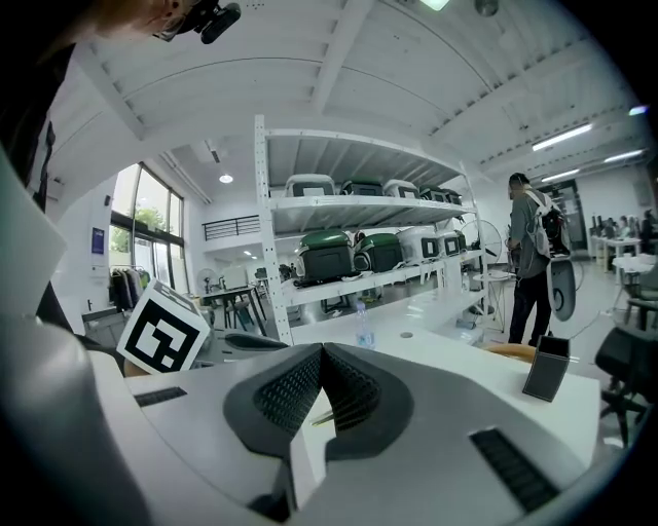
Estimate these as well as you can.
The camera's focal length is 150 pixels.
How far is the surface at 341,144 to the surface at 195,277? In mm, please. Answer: ~5832 millimetres
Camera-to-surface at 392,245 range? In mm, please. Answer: Roughly 955 millimetres.
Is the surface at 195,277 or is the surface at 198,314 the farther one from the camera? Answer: That's the surface at 195,277.
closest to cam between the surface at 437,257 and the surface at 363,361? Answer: The surface at 363,361 is closer.
